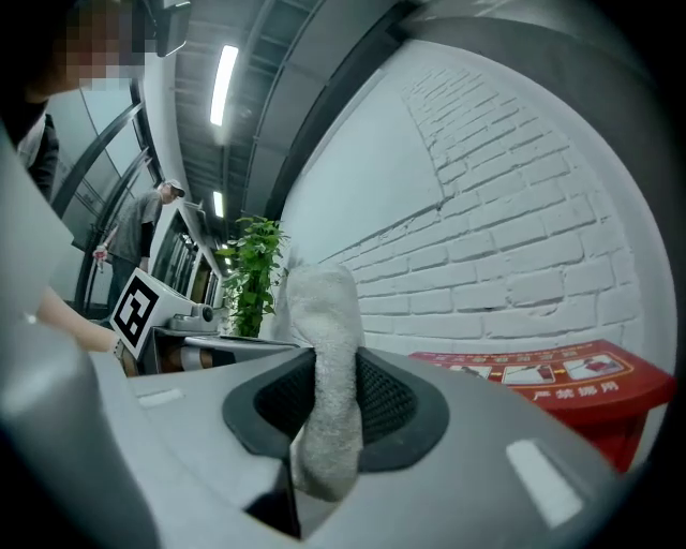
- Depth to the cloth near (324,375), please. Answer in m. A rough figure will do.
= 0.08
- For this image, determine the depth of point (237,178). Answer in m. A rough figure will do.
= 2.85
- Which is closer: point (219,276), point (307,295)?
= point (307,295)
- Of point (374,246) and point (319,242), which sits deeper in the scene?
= point (319,242)
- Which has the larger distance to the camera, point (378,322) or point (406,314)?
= point (378,322)
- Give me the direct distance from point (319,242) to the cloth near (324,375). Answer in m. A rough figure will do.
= 1.05
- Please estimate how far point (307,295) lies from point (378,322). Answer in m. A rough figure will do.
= 0.47
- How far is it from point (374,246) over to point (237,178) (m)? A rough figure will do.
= 3.72
